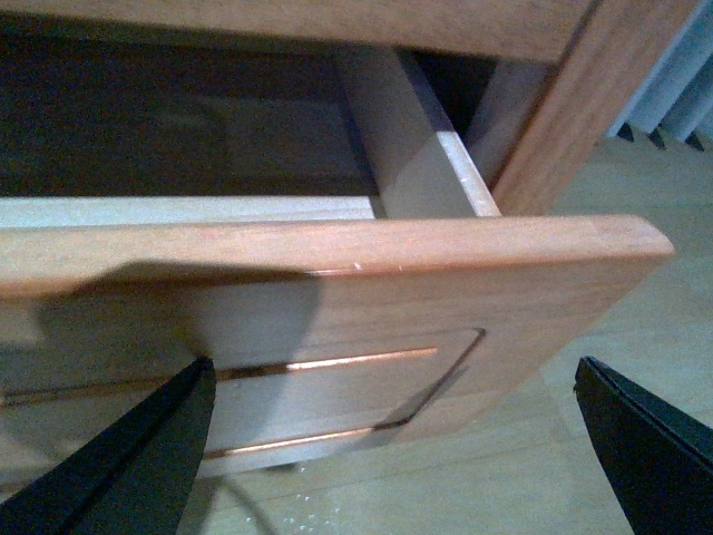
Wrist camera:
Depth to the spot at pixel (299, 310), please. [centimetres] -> 9.1 centimetres.
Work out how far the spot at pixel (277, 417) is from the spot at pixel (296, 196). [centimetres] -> 13.5 centimetres.
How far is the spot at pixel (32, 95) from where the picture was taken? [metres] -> 0.252 metres.
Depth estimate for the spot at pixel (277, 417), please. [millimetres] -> 141 millimetres.
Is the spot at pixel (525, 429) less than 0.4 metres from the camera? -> No.
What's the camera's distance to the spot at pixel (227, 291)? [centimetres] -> 8.1 centimetres.
